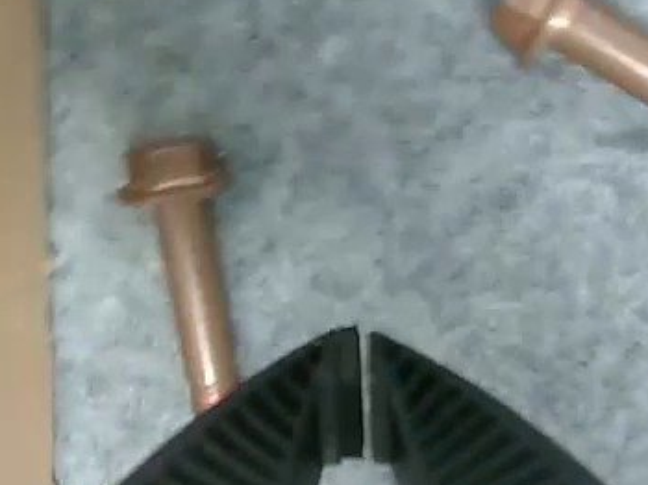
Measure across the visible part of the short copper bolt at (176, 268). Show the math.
Real size: about 4.4 cm
Endpoints: (167, 139), (185, 377)
Size in pixels = sqrt((185 - 167)^2 + (377 - 139)^2) = 239 px
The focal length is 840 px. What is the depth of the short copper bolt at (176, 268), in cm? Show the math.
Depth = focal length * real size / size in pixels = 840 * 4.4 / 239 = 15.5 cm
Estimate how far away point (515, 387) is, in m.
0.150
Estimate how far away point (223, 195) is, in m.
0.150
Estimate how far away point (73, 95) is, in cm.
15.0
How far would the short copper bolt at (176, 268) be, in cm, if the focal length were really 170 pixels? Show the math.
Depth = focal length * real size / size in pixels = 170 * 4.4 / 239 = 3.1 cm
